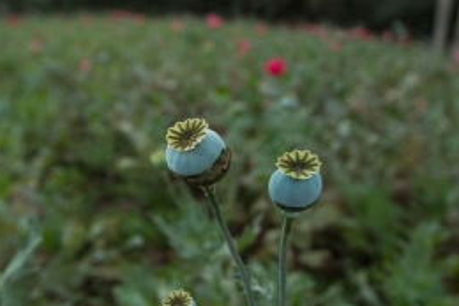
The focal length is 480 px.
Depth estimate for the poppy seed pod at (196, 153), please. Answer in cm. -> 32.0
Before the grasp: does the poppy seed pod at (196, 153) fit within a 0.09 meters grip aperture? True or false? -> true
